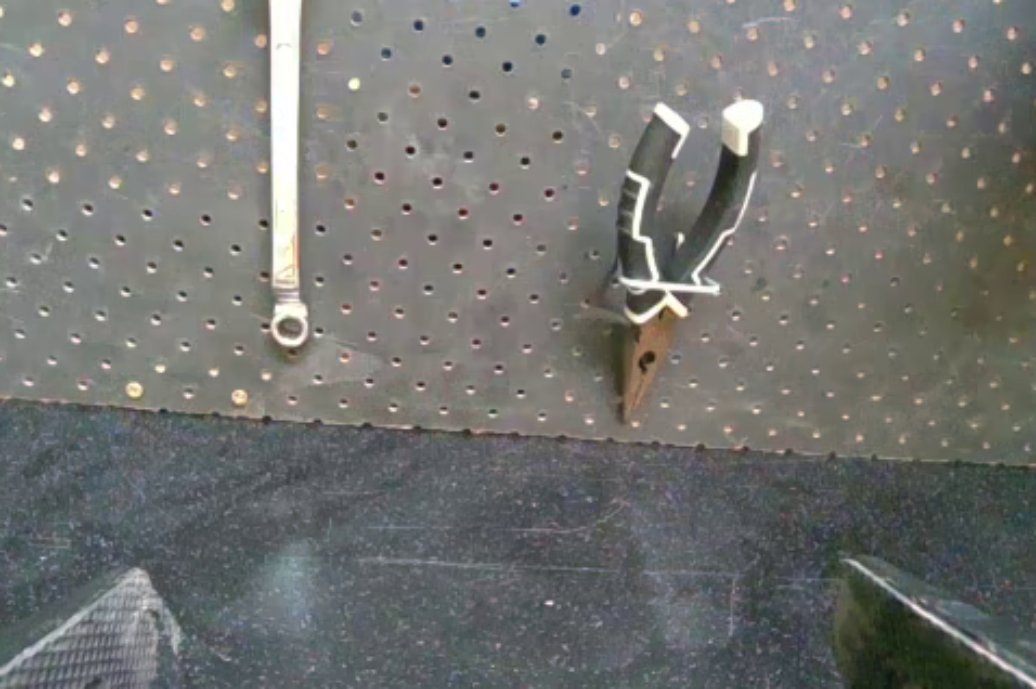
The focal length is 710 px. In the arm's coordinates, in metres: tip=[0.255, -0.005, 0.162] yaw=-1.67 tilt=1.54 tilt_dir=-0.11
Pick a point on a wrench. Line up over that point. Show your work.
Wrench: at (287, 152)
Going straight down, the gripper lands: below the picture
Gap right in the picture ≈ -0.097 m
Gap up in the picture ≈ 0.236 m
Picture right, in the arm's axes = (cos(yaw), sin(yaw)) = (cos(-1.67), sin(-1.67)) = (-0.099, -0.995)
Picture up, in the arm's axes = (-sin(yaw), cos(yaw)) = (0.995, -0.099)
Move = gap right × picture right + gap up × picture up = -0.097 × (-0.099, -0.995) + 0.236 × (0.995, -0.099) = (0.244, 0.073) m
Goal = tip + move = (0.255, -0.005) + (0.244, 0.073) = (0.499, 0.068) m
Length of the move = √(0.244² + 0.073²) = 0.255 m
Lined up already (within 0.02 m)? 0.255 ≥ 0.02, so no
